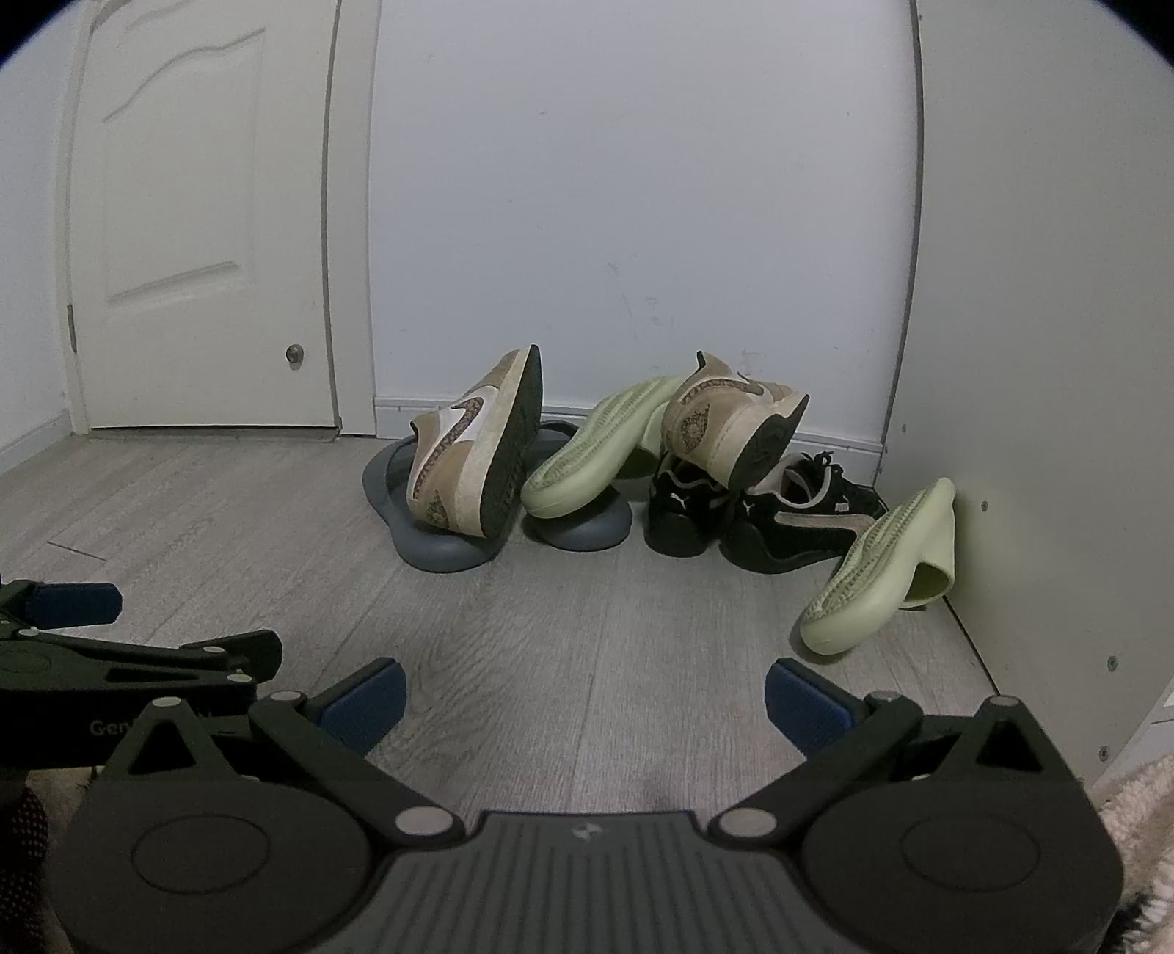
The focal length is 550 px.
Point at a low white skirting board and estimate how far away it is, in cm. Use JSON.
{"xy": [858, 459], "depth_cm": 67.7}
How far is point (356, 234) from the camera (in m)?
0.621
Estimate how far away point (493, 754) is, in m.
0.310
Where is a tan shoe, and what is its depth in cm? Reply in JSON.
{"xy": [467, 475], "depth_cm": 44.1}
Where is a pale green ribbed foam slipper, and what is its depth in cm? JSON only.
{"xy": [899, 564], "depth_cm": 35.3}
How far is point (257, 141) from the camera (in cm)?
54.6
